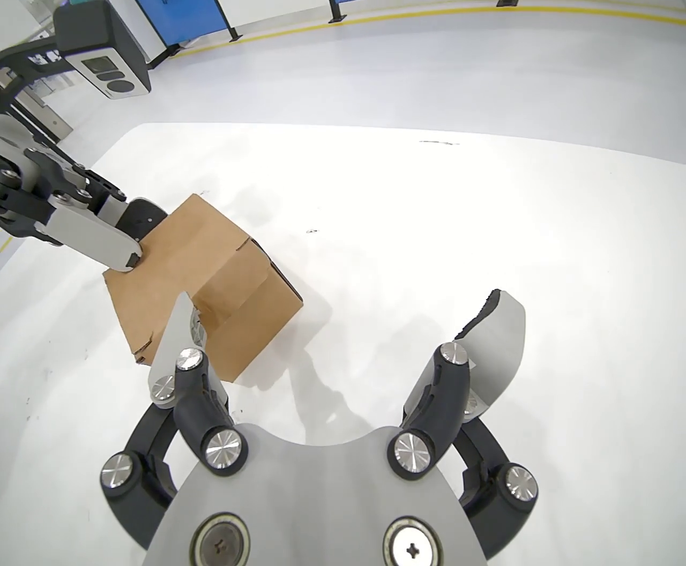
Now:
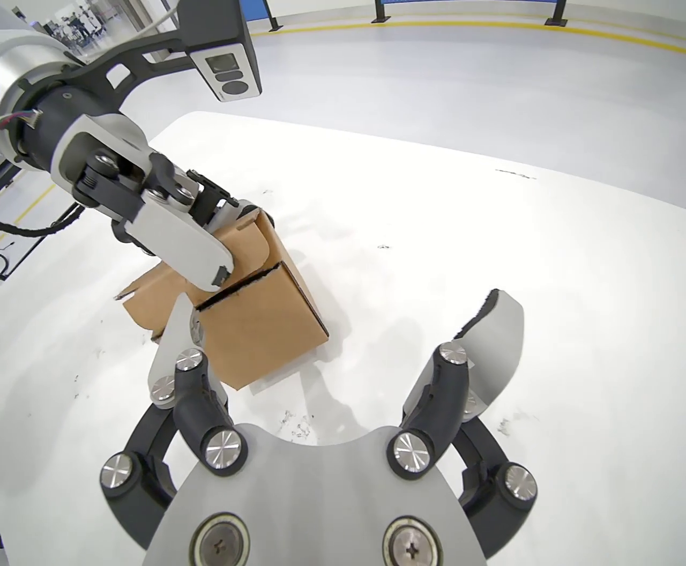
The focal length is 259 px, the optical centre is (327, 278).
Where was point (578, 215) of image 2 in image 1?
[500, 169]
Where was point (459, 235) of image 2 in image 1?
[383, 205]
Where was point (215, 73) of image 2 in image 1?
[96, 73]
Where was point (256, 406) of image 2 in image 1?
hidden
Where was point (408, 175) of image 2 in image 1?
[336, 155]
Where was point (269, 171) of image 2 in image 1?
[205, 169]
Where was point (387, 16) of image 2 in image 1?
[343, 15]
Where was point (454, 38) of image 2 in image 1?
[410, 29]
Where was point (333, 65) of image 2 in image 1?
[295, 67]
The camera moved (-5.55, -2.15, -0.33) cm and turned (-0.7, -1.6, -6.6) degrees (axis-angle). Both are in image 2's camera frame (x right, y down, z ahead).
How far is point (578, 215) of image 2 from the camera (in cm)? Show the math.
Same point in image 1: (500, 169)
Lens distortion: too large to triangulate
Estimated depth ≈ 20.0 cm
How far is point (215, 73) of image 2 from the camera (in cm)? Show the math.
Same point in image 1: (96, 73)
Lens distortion: too large to triangulate
Estimated depth ≈ 15.4 cm
